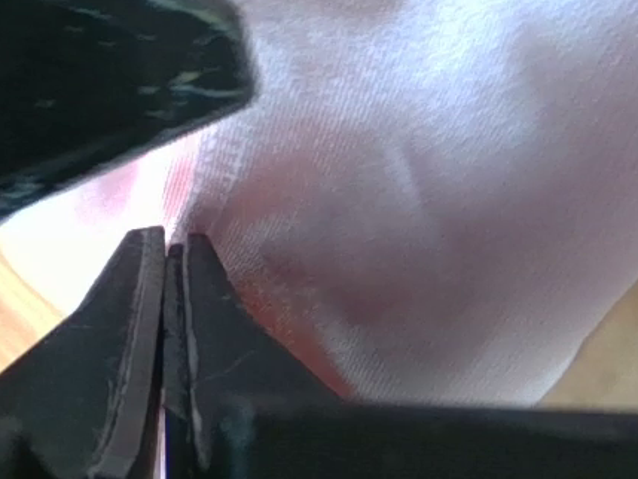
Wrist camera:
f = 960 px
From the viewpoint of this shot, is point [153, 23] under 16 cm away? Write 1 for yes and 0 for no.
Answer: 1
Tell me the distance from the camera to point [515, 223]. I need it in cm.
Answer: 11.9
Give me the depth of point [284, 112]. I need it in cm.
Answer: 12.5
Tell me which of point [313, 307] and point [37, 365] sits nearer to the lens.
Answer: point [37, 365]
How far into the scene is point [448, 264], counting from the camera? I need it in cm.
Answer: 12.7
